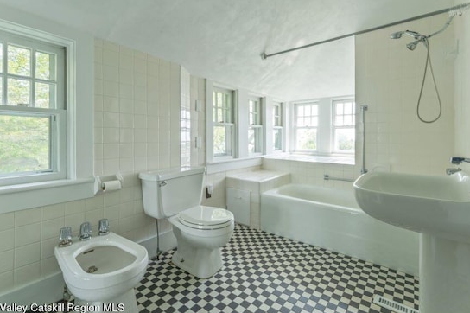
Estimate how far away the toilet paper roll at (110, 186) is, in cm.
174.5
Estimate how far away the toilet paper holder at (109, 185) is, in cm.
175.2
